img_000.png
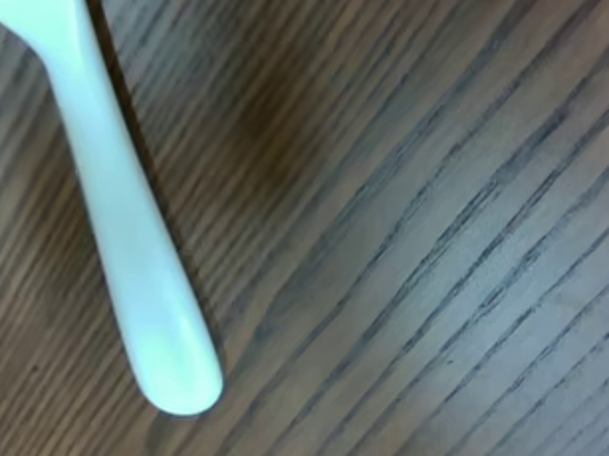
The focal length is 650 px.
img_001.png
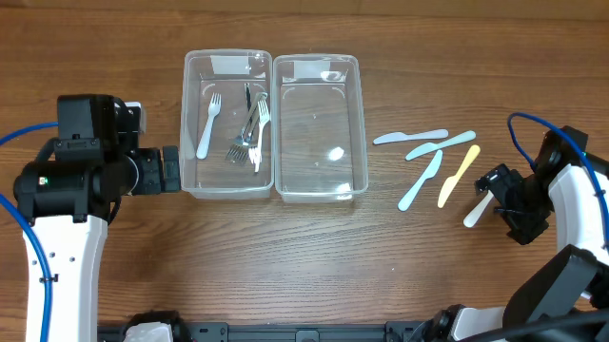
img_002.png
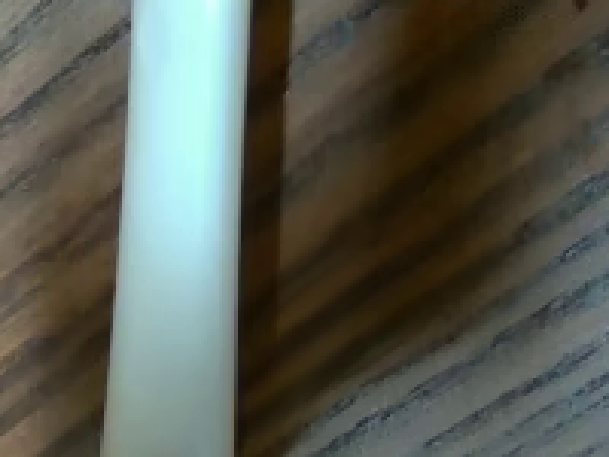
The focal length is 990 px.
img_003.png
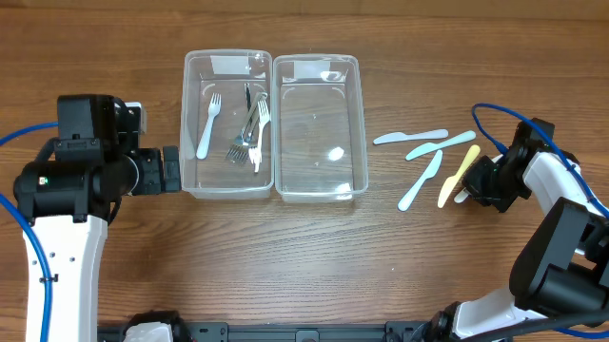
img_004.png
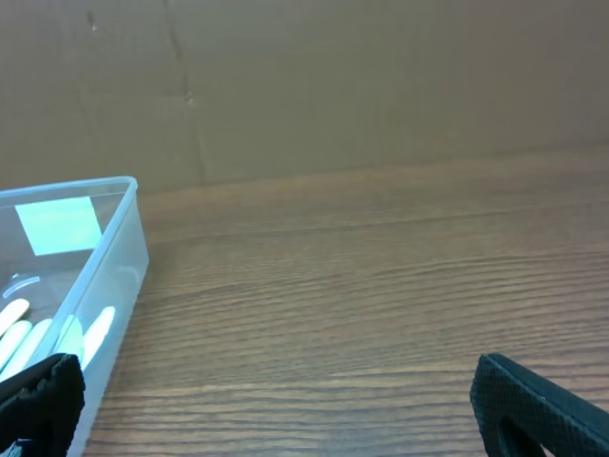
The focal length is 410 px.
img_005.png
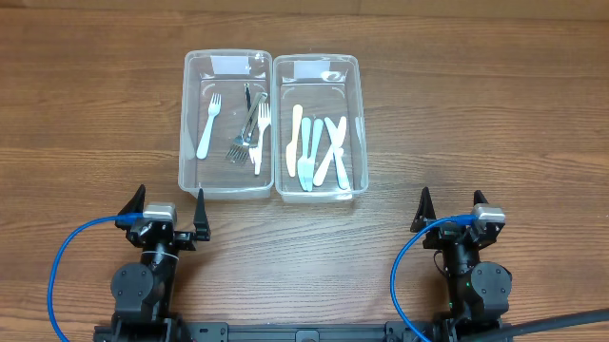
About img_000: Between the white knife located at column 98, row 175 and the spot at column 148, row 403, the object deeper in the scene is the spot at column 148, row 403.
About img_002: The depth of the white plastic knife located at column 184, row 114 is 8.7 centimeters.
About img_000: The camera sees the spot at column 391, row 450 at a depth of 18.1 centimeters.
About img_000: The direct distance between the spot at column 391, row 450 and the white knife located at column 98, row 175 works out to 11.0 centimeters.
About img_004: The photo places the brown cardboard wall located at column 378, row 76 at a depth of 56.6 centimeters.
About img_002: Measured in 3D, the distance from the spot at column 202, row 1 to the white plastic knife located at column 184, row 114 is 1.0 centimeters.
